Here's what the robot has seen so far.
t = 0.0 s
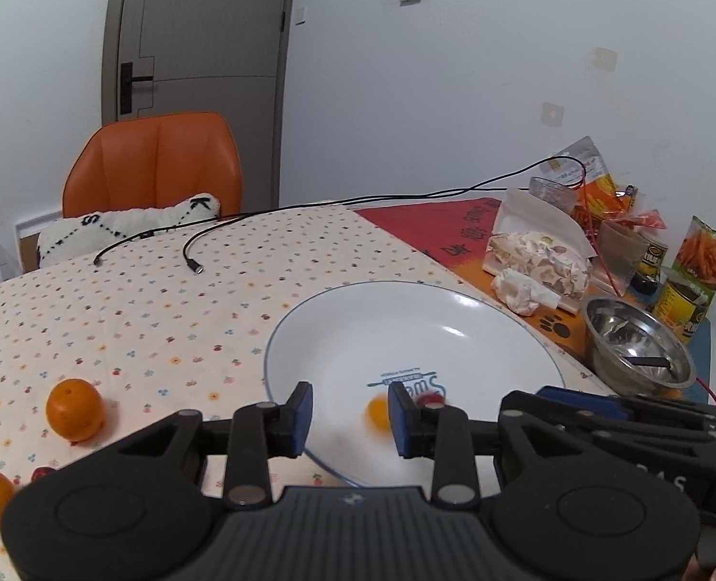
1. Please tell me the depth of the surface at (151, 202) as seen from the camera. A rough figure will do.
Around 30 inches.
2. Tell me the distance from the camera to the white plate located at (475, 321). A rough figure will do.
Around 12 inches.
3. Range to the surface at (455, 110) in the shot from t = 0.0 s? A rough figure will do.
Around 35 inches.
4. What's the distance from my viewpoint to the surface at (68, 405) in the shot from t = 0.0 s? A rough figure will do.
Around 6 inches.
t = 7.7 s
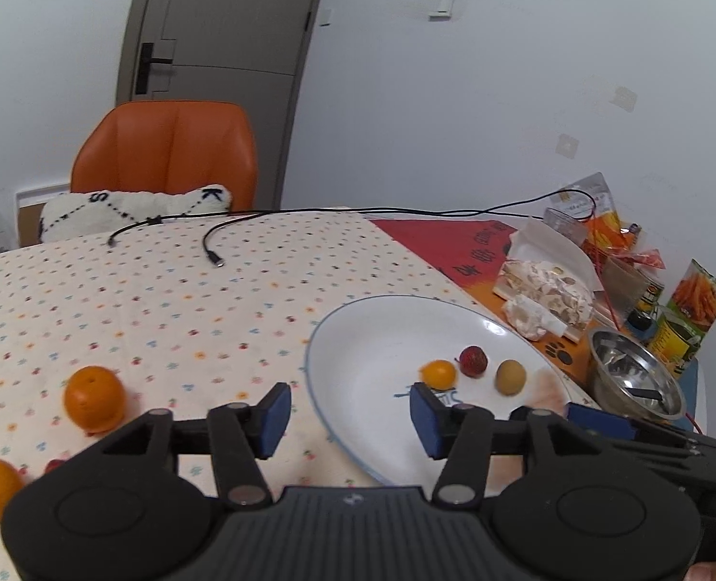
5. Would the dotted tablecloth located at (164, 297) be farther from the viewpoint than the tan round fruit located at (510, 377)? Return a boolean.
True
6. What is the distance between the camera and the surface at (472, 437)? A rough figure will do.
Around 3 inches.
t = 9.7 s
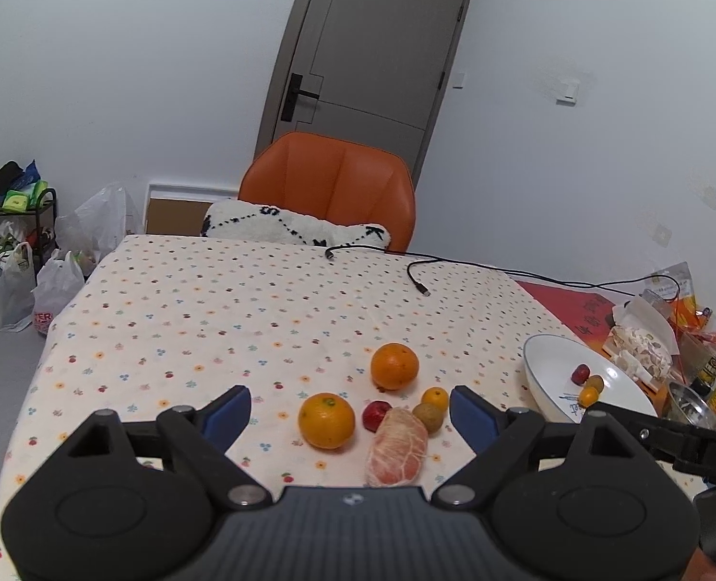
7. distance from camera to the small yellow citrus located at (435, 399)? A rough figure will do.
Around 11 inches.
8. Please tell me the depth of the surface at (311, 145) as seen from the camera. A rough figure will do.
Around 38 inches.
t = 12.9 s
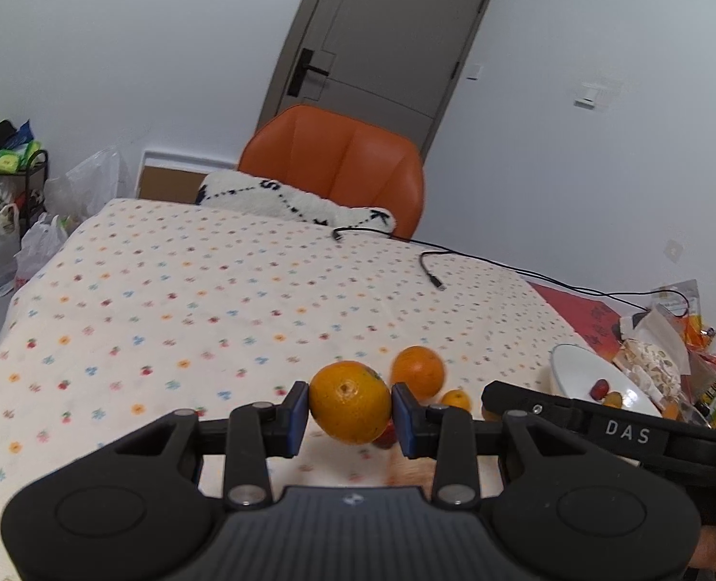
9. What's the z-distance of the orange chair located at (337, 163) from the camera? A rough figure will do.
Around 36 inches.
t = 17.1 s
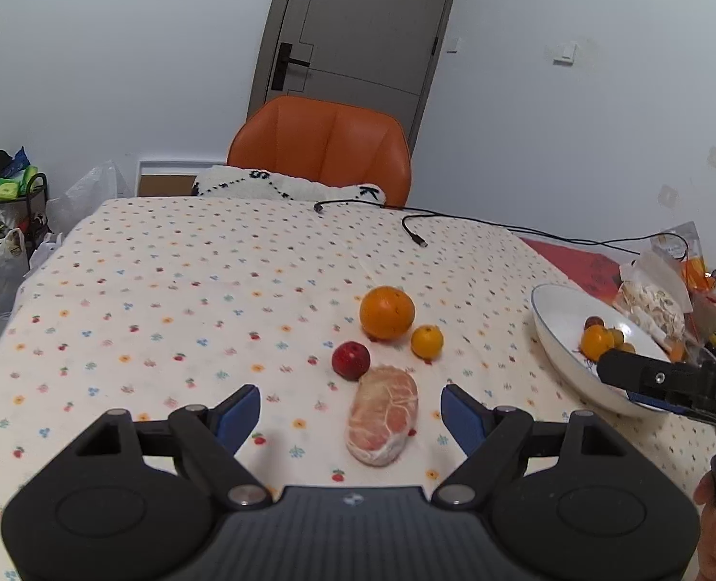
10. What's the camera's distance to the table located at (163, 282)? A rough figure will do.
Around 11 inches.
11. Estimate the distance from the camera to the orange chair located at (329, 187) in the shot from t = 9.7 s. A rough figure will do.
Around 39 inches.
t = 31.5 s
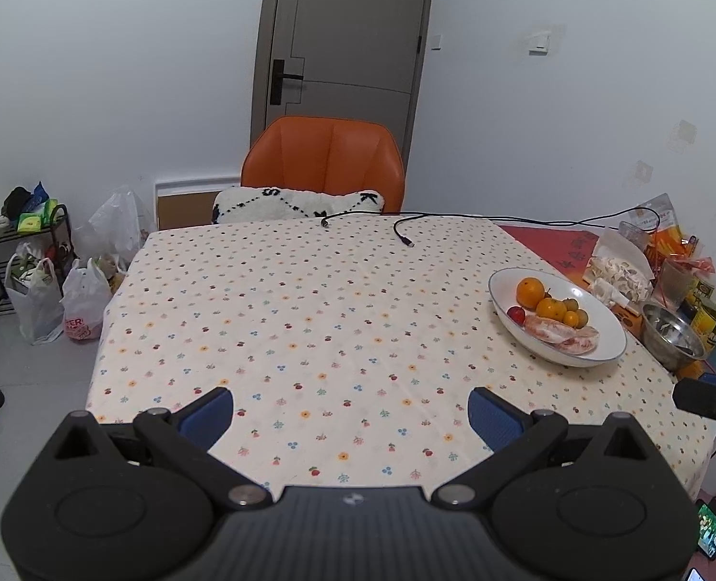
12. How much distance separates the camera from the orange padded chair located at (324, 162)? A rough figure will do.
Around 41 inches.
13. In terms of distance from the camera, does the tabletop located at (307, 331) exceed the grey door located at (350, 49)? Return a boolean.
False
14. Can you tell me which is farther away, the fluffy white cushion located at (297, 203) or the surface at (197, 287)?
The fluffy white cushion located at (297, 203).
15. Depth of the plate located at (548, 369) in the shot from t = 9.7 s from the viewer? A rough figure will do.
Around 15 inches.
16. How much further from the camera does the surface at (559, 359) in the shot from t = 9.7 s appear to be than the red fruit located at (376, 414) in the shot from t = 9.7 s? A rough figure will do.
Around 6 inches.
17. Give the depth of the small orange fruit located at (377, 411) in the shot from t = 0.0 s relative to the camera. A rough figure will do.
Around 9 inches.
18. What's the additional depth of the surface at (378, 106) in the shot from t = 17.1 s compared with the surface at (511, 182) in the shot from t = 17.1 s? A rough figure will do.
Around 16 inches.
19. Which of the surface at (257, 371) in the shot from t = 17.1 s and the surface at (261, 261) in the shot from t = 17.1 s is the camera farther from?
The surface at (261, 261) in the shot from t = 17.1 s.
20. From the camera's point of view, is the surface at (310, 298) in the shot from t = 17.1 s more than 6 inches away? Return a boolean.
True
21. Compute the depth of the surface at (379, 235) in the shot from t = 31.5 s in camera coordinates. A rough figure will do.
Around 25 inches.
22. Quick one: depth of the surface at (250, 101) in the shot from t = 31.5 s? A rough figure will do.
Around 60 inches.
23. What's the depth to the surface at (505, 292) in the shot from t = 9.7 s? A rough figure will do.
Around 25 inches.
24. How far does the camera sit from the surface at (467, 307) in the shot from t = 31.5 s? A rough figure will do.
Around 18 inches.
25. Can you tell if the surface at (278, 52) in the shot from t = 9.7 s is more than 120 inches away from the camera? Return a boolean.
False
